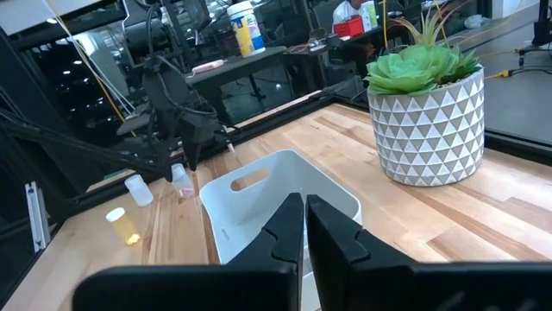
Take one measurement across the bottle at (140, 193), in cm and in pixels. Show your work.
Actual size ≈ 6.6 cm
Endpoints: (131, 176), (147, 204)
Size in the image = √((147 − 131)² + (204 − 176)²) = 32 px
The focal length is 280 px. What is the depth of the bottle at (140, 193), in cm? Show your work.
Depth = focal length × actual size / size in the image = 280 × 6.6 / 32 = 57.8 cm
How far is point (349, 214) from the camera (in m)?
0.28
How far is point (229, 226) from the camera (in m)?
0.40
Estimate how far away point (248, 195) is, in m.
0.41
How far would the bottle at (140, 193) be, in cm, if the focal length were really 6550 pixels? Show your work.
Depth = focal length × actual size / size in the image = 6550 × 6.6 / 32 = 1350.9 cm
